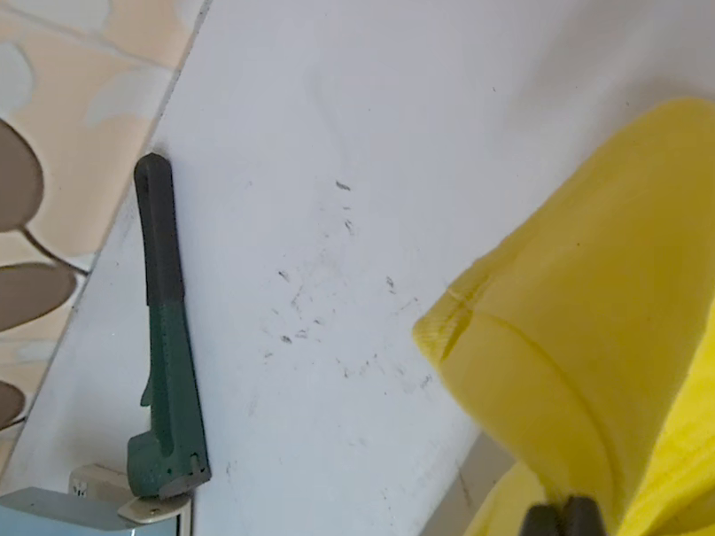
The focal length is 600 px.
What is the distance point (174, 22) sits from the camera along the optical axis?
0.500 m

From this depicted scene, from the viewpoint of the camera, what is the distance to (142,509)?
0.458 meters

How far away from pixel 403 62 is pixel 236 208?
0.533ft

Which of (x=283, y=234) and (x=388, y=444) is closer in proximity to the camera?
(x=388, y=444)

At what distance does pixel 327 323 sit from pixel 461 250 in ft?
0.343

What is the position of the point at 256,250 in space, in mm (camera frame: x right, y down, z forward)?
(-59, -13, 429)

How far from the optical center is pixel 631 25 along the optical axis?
0.242m

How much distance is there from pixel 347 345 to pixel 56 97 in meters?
0.288

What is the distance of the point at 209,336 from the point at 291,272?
91 millimetres

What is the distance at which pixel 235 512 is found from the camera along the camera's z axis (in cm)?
43.5

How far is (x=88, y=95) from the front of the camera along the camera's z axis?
0.509 m

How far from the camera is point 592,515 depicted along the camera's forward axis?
8.8 centimetres

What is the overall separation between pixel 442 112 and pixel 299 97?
0.389 feet

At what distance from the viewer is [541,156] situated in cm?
27.5

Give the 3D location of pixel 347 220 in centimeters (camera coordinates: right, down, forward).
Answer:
(-0.2, -2.7, 37.0)

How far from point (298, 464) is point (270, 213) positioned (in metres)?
0.145

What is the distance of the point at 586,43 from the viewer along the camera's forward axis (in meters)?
0.258

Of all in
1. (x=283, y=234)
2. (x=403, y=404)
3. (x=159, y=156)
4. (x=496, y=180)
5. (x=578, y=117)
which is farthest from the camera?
(x=159, y=156)

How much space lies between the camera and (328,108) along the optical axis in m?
0.384

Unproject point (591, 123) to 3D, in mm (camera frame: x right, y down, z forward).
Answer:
(107, -62, 256)

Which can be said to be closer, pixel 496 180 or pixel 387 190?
pixel 496 180

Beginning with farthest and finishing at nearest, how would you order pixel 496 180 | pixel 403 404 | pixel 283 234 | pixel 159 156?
pixel 159 156
pixel 283 234
pixel 403 404
pixel 496 180

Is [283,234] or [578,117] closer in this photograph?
[578,117]
